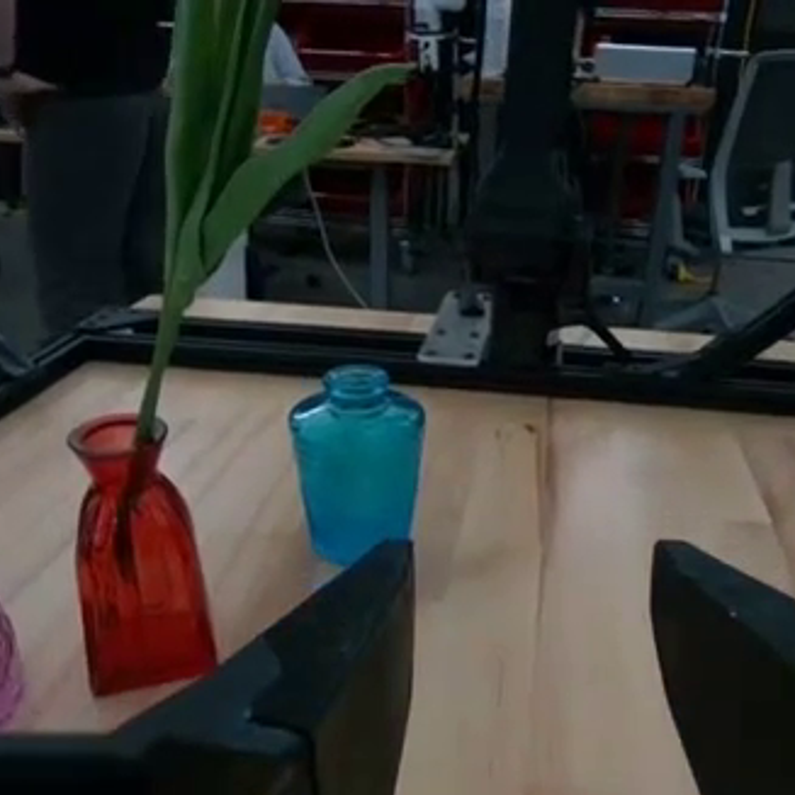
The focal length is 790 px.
<question>With only leftward moves allowed in the camera's view, which of the blue vase @ (356, 463) or the red vase @ (139, 560) should be moved to close the gap between them?</question>
<answer>the blue vase</answer>
<question>If the gripper were directly over the blue vase @ (356, 463) but should be over the red vase @ (139, 560), which way should it shift to correct the error, left or right?</question>
<answer>left</answer>
